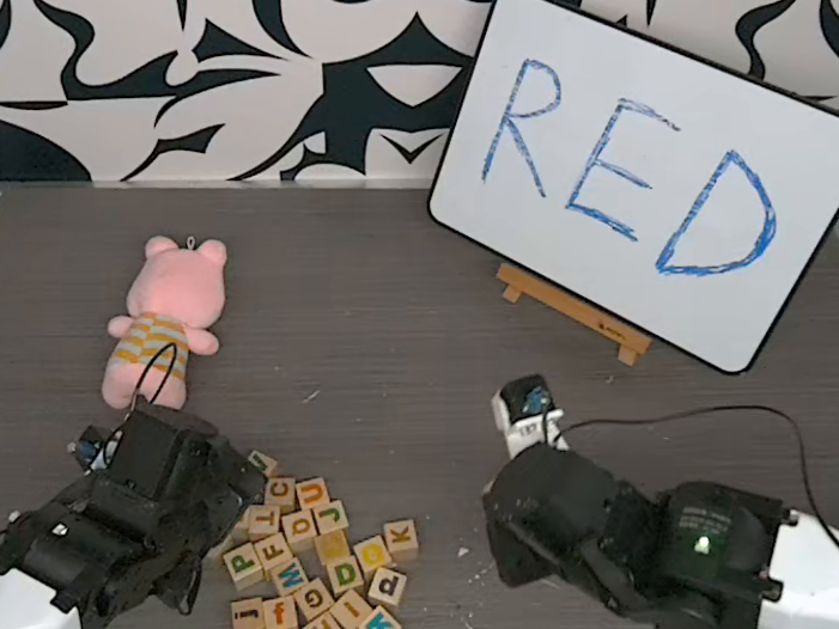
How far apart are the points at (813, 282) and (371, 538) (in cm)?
51.4
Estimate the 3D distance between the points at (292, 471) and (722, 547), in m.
0.520
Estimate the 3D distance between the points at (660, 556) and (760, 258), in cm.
50.4
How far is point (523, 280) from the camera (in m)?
1.070
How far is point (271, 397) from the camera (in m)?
1.020
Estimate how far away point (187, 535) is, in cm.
68.2
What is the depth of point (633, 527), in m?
0.560
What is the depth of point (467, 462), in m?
0.972
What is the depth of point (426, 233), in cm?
112.5
